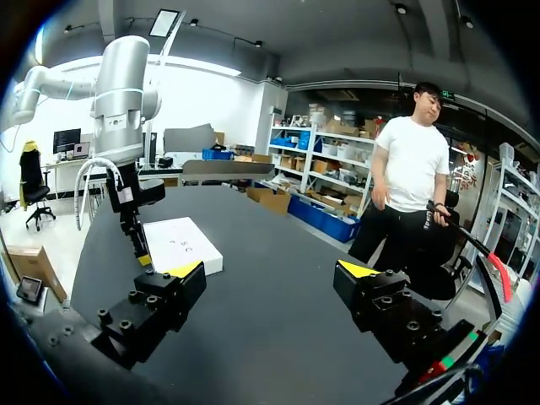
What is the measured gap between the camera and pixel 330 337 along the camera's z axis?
0.217 metres

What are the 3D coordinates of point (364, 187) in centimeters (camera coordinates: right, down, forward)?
(132.6, -22.0, 228.8)

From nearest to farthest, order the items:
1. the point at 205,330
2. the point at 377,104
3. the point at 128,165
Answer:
the point at 205,330, the point at 128,165, the point at 377,104

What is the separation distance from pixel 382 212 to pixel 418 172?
33.7 centimetres

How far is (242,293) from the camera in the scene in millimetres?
298

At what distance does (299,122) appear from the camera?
3.331 m

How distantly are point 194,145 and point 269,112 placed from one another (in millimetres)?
1903

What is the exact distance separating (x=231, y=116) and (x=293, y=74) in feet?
5.310

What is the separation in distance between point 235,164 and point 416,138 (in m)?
1.958

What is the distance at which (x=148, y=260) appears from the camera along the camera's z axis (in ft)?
0.889

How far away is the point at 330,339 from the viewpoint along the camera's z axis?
0.213m

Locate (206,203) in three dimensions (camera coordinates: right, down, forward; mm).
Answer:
(-272, 3, 702)

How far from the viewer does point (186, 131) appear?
2.838 metres

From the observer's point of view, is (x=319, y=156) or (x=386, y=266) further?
(x=319, y=156)

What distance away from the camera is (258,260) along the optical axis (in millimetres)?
409

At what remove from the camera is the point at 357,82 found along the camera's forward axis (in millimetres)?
2452

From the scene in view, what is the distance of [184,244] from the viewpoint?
0.353 m

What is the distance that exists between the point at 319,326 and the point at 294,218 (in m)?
2.543

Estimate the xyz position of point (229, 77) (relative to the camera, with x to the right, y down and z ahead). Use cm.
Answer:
(-94.3, -276.5, 310.8)

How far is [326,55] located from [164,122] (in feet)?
10.718

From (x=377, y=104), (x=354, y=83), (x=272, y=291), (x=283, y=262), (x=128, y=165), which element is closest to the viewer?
(x=128, y=165)

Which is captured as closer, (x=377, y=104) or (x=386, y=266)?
(x=386, y=266)

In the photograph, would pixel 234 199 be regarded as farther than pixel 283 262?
Yes
